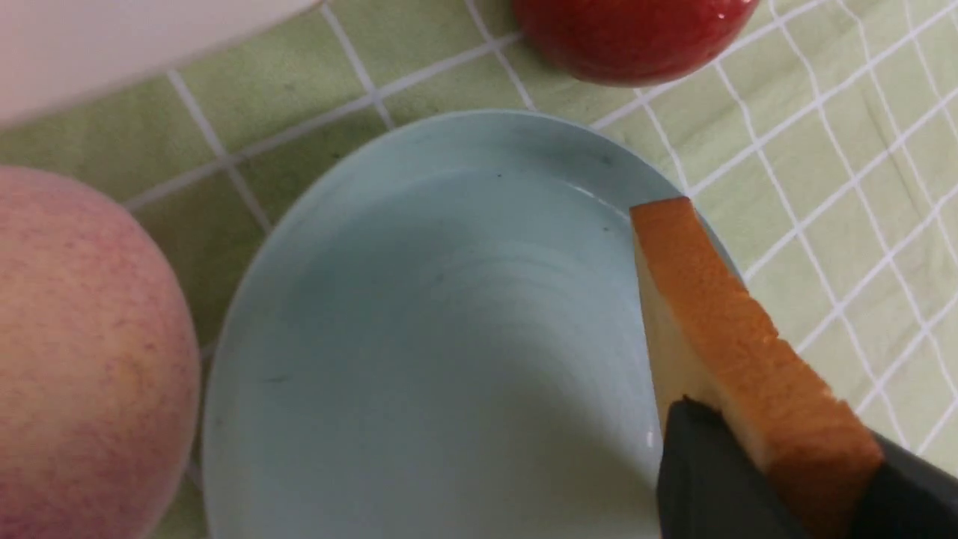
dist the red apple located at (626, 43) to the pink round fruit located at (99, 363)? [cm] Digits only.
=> 14.7
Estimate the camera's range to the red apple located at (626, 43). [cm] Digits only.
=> 18.3
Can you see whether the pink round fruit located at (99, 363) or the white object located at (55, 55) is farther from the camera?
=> white object
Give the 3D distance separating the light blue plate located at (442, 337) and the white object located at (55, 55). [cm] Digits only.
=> 11.6
